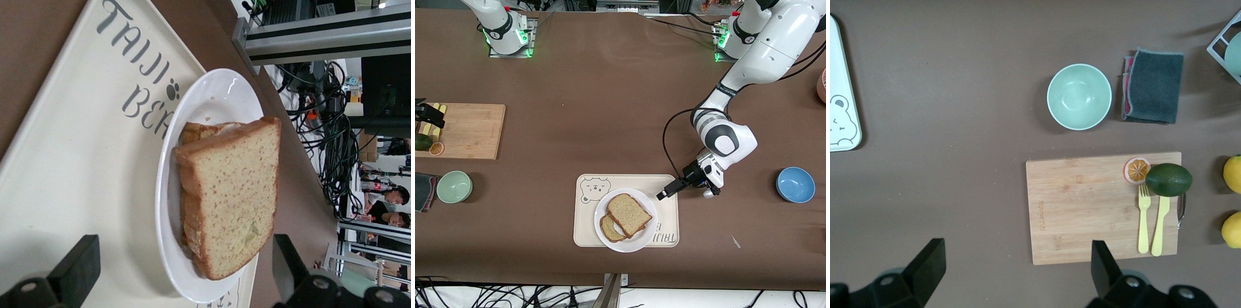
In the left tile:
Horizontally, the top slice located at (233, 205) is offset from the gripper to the right.
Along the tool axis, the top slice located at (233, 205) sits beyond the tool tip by 9.8 cm.
